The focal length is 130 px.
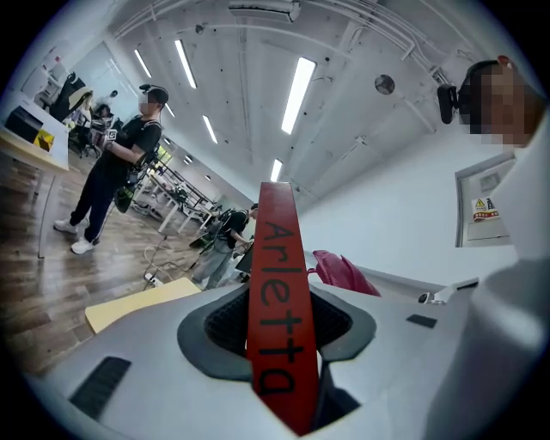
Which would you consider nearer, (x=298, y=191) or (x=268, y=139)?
(x=268, y=139)

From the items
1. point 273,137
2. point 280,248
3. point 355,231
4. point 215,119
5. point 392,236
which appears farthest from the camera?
point 215,119

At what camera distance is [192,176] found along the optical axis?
6.04 m

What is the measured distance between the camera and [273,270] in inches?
3.36

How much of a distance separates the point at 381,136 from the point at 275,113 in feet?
6.95

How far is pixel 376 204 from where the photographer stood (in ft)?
4.18

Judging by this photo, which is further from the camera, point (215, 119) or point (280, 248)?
point (215, 119)

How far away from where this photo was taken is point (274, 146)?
3.29m

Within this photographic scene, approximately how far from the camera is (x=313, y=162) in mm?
2883

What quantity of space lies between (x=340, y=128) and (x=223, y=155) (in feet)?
16.20

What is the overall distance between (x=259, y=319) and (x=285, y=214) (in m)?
0.08

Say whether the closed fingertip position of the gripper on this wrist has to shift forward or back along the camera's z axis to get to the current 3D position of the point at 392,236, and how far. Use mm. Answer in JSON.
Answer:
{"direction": "forward", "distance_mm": 740}

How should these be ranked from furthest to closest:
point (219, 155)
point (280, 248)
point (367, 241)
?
point (219, 155) → point (367, 241) → point (280, 248)

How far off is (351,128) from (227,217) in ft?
7.67

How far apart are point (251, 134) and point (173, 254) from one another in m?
3.64

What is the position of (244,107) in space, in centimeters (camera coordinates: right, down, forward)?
(-76.0, -271.8, 253.0)

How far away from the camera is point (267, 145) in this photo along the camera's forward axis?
135.16 inches

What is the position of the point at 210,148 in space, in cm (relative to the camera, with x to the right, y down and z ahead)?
(-296.0, -322.7, 506.1)

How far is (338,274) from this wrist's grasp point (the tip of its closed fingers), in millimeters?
101

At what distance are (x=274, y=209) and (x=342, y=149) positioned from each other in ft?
8.72

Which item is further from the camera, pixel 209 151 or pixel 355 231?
pixel 209 151

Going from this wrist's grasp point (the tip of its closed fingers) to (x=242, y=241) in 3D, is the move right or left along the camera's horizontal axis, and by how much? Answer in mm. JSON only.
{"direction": "left", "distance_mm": 450}

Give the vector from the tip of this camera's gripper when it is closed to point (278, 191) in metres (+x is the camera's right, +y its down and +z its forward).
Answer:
(-0.005, -0.081, 0.015)

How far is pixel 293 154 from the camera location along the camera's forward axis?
120.66 inches

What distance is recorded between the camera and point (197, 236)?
341.2 centimetres

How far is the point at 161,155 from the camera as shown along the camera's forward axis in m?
5.47

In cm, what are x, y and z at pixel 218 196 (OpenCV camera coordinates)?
(-297.7, -121.7, 639.3)
